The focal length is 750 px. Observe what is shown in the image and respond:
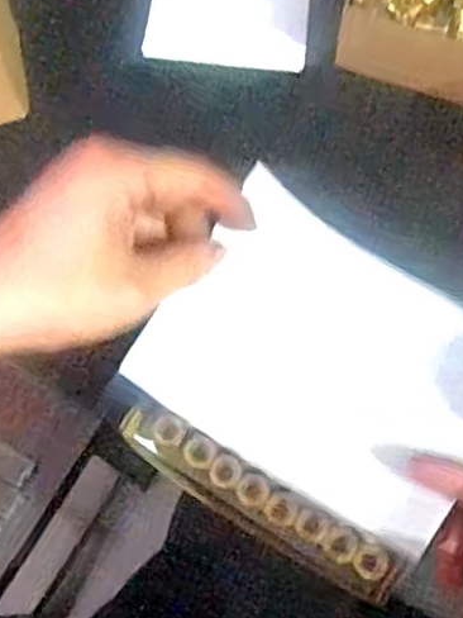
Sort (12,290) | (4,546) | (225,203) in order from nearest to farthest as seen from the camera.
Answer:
1. (12,290)
2. (225,203)
3. (4,546)

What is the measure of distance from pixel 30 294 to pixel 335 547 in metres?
0.20

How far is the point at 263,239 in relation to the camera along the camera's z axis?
332 millimetres

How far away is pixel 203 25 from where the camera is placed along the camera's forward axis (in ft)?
1.72

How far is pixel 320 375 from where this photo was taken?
1.082 feet

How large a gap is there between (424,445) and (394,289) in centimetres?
7.0

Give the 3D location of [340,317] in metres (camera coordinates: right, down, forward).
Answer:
(0.049, 0.004, 0.334)

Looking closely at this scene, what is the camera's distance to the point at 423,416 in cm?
32.0

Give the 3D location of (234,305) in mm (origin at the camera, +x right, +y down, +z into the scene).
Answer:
(1, -1, 329)

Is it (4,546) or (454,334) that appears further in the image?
(4,546)

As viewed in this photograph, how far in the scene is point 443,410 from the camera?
0.32m

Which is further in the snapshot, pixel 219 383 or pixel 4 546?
pixel 4 546

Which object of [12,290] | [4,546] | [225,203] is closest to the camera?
[12,290]

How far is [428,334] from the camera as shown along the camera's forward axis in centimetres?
32.9

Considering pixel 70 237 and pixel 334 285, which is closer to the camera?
pixel 70 237

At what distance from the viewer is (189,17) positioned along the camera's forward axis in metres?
0.53

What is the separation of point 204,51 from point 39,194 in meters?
0.28

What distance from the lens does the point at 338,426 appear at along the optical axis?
32.4 cm

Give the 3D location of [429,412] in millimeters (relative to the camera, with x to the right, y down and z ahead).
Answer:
(85, 45, 320)

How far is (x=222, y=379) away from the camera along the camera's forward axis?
32.4 centimetres

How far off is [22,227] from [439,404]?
18.7 centimetres

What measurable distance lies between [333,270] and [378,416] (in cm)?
6.8

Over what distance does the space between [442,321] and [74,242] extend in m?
0.16
